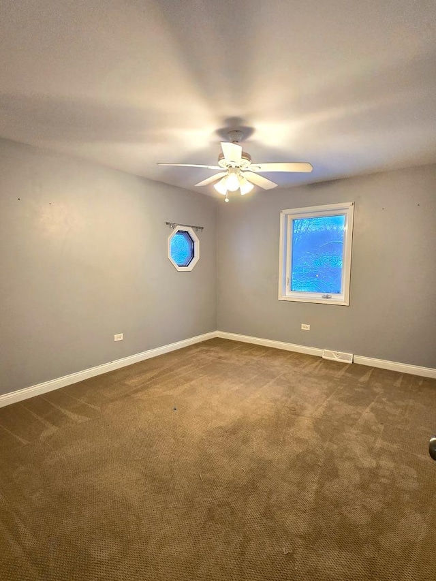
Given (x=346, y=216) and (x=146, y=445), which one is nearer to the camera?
(x=146, y=445)

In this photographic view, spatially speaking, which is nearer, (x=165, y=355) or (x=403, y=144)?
(x=403, y=144)

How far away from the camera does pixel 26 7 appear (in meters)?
1.24

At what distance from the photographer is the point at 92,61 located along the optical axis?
1570 millimetres

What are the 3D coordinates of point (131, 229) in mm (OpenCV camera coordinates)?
(-1118, -780, 3596)

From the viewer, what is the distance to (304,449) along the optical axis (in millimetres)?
2021

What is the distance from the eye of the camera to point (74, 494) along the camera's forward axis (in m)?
1.60

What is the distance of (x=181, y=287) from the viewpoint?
14.2 ft

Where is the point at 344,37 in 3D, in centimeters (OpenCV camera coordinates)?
(64, -127, 141)

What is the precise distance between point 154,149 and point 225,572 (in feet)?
10.3

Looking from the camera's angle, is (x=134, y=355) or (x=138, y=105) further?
(x=134, y=355)

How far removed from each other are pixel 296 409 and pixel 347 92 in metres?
2.52

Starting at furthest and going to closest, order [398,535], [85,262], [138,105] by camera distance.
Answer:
1. [85,262]
2. [138,105]
3. [398,535]

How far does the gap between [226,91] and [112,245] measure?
2210 millimetres

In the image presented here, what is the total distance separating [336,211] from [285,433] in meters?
2.94

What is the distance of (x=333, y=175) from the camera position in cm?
357

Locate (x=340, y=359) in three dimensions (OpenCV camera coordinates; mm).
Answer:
(1687, 944, 3832)

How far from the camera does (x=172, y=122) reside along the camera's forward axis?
2236mm

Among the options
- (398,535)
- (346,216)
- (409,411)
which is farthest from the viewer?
(346,216)

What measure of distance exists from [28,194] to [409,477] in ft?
12.5

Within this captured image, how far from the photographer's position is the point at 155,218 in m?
3.88

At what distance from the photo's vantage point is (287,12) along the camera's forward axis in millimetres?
1271

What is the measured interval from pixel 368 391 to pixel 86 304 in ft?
10.6
